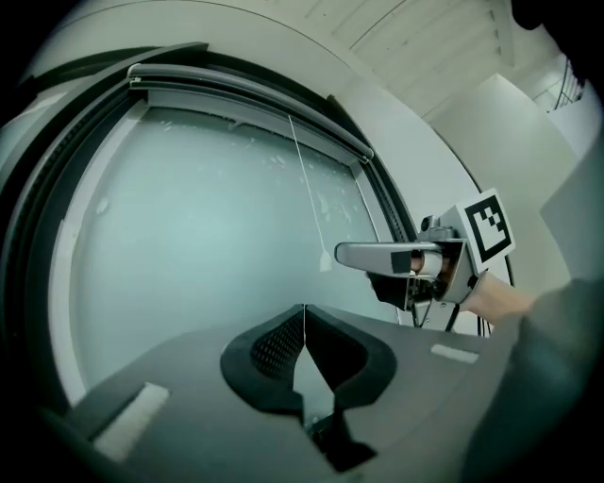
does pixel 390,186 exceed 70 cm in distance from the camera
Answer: no
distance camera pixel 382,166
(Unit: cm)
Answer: Roughly 56.1 cm.
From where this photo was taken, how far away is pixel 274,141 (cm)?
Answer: I'd estimate 41.8 cm.
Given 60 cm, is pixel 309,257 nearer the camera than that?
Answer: yes
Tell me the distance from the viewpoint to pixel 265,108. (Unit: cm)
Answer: Looks like 32.7 cm.
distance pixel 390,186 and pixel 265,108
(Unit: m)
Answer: ~0.547 m
